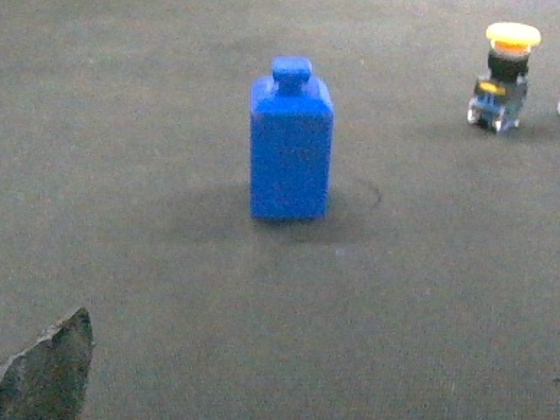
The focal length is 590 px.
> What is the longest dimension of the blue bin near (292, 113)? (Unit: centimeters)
9.5 cm, roughly.
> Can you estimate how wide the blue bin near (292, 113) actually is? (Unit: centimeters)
About 4.5 cm.
